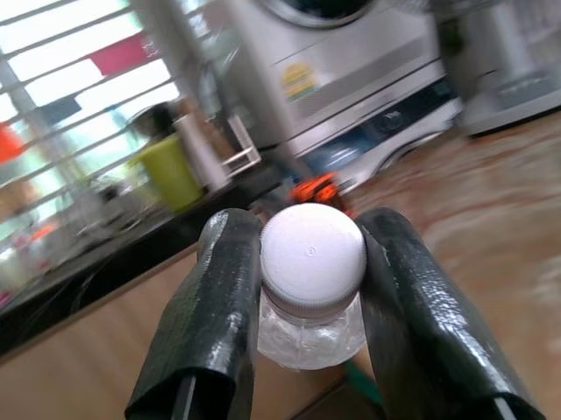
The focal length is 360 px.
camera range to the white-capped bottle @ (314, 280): 8 centimetres
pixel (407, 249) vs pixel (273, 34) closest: Pixel (407, 249)
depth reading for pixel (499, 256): 35 centimetres
